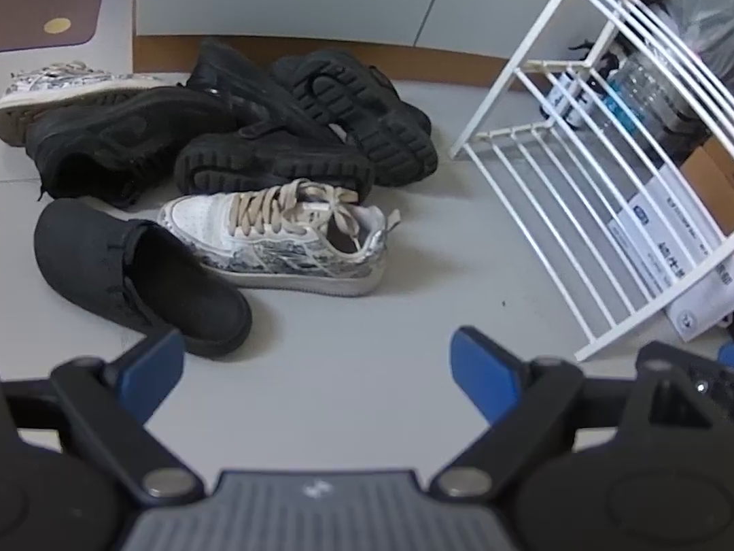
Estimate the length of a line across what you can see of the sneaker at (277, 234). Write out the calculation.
Physical size ≈ 13.1 cm
Edges: (274, 289), (281, 185)
Size in pixels = sqrt((281 - 274)^2 + (289 - 185)^2) = 104 px
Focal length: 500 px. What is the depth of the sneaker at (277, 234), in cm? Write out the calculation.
Distance = focal length * physical size / size in pixels = 500 * 13.1 / 104 = 63.0 cm
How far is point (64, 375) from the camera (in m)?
0.088
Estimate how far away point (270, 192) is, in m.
0.603
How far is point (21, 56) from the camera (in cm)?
77.9
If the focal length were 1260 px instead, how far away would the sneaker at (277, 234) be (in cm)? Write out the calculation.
Distance = focal length * physical size / size in pixels = 1260 * 13.1 / 104 = 158.7 cm
